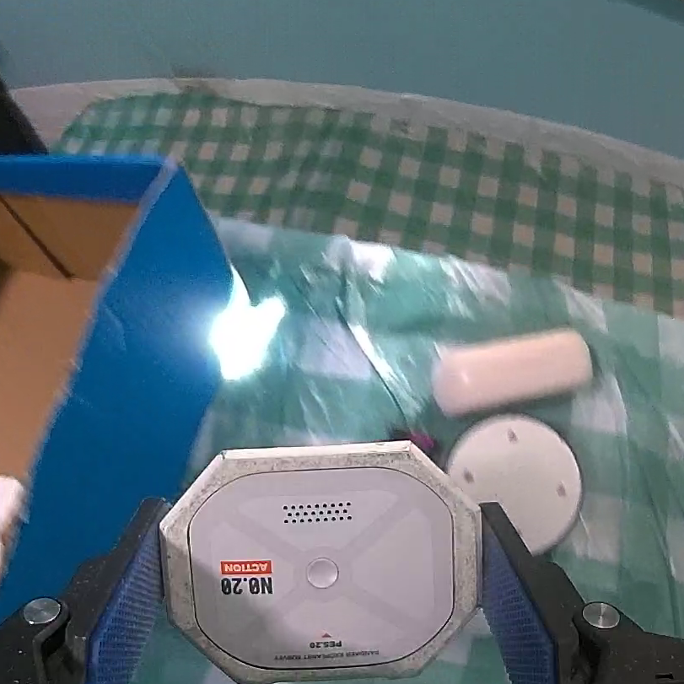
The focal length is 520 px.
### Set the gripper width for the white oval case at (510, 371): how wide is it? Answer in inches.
1.1 in.

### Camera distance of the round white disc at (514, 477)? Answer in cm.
19.5 cm.

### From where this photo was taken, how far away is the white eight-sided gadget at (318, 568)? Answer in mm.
99 mm.

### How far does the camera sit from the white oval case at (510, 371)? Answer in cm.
20.5 cm.

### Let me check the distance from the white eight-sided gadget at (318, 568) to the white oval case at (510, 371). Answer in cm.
13.8 cm.

